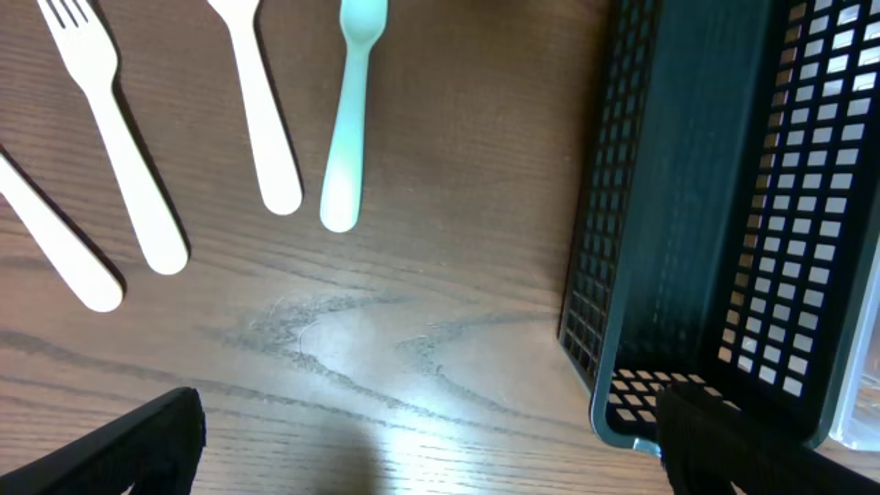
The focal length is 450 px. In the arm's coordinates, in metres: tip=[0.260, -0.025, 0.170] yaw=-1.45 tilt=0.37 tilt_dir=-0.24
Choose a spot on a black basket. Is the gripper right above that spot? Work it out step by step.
Black basket: at (729, 217)
Going straight down, the gripper lands at: (403, 268)
Gap right in the image ≈ 0.210 m
Gap up in the image ≈ 0.033 m
Image right, in the arm's axes = (cos(yaw), sin(yaw)) = (cos(-1.45), sin(-1.45)) = (0.121, -0.993)
Image up, in the arm's axes = (-sin(yaw), cos(yaw)) = (0.993, 0.121)
Move = gap right * image right + gap up * image up = 0.210 * (0.121, -0.993) + 0.033 * (0.993, 0.121) = (0.058, -0.205) m
Goal = tip + move = (0.260, -0.025) + (0.058, -0.205) = (0.318, -0.230) m
Length of the move = sqrt(0.058^2 + (-0.205)^2) = 0.213 m
Lined up (within 0.02 m)? 0.213 >= 0.02, so no
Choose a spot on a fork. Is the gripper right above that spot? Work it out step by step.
Fork: at (80, 35)
Going straight down, the gripper lands at: (403, 268)
Gap right in the image ≈ -0.171 m
Gap up in the image ≈ 0.128 m
Image right, in the arm's axes = (cos(yaw), sin(yaw)) = (cos(-1.45), sin(-1.45)) = (0.121, -0.993)
Image up, in the arm's axes = (-sin(yaw), cos(yaw)) = (0.993, 0.121)
Move = gap right * image right + gap up * image up = -0.171 * (0.121, -0.993) + 0.128 * (0.993, 0.121) = (0.106, 0.185) m
Goal = tip + move = (0.260, -0.025) + (0.106, 0.185) = (0.366, 0.160) m
Length of the move = sqrt(0.106^2 + 0.185^2) = 0.213 m
Lined up (within 0.02 m)? 0.213 >= 0.02, so no
